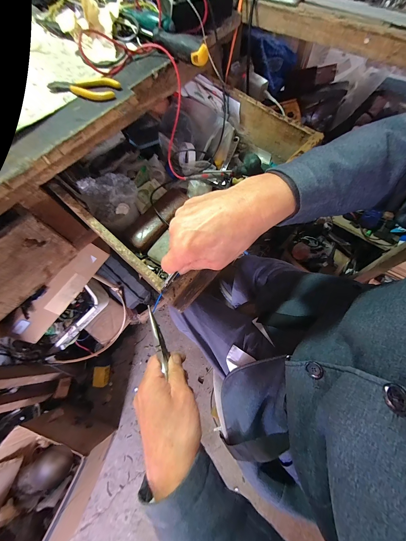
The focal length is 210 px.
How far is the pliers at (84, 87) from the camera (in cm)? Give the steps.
Edge pixels: (49, 91), (120, 83)
Actual size across the view ≈ 10.4 cm
Apparent size = sqrt((120 - 49)^2 + (91 - 83)^2) = 71 px
Depth = focal length * actual size / apparent size = 210 * 10.4 / 71 = 30.8 cm
